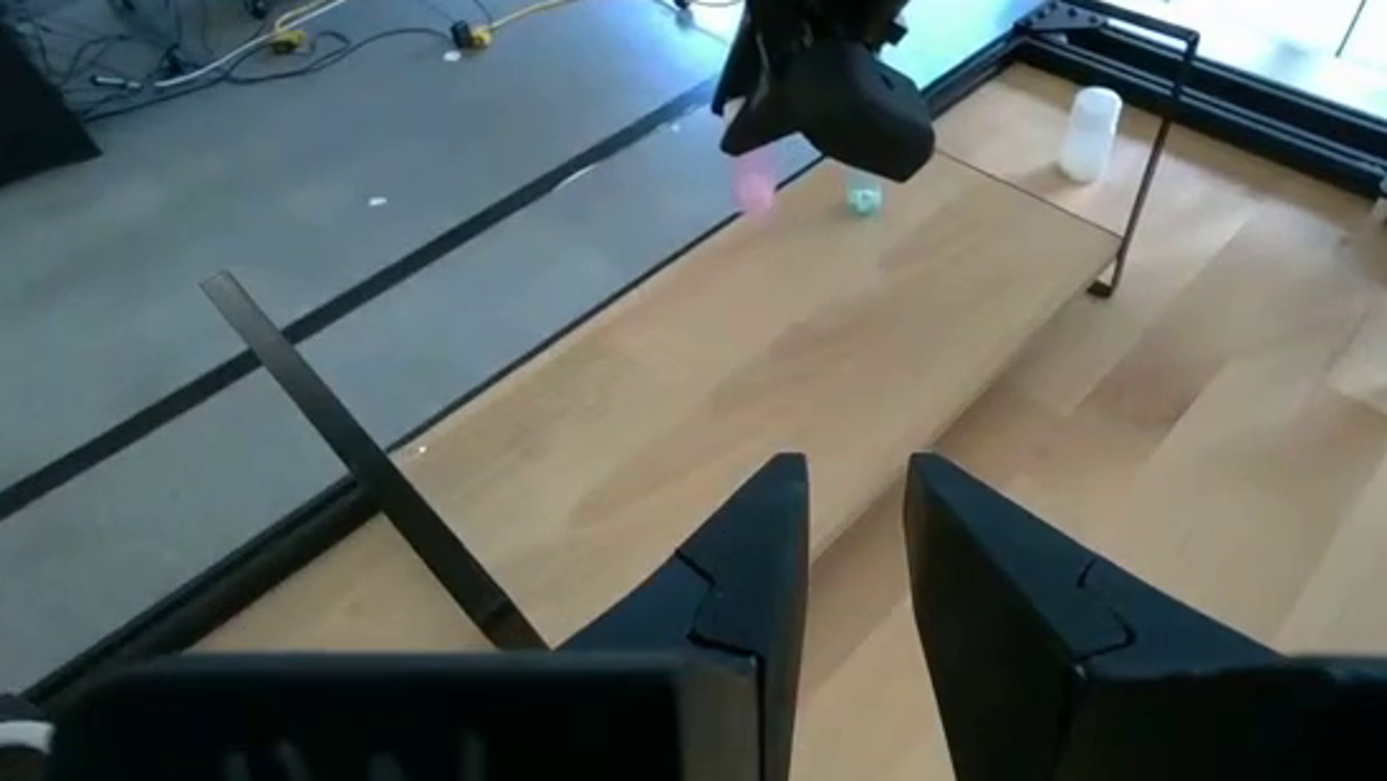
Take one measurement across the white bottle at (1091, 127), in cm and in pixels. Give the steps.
Actual size: about 6.6 cm
Opposite edges: (1079, 179), (1101, 89)
Apparent size = sqrt((1101 - 1079)^2 + (179 - 89)^2) = 93 px
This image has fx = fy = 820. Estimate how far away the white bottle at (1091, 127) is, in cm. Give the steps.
Distance from the camera = focal length * actual size / apparent size = 820 * 6.6 / 93 = 58.2 cm
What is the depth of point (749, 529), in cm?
8.2
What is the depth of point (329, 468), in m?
1.549
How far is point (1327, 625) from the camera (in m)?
0.387
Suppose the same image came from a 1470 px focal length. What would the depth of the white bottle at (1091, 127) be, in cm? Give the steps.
Distance from the camera = focal length * actual size / apparent size = 1470 * 6.6 / 93 = 104.3 cm
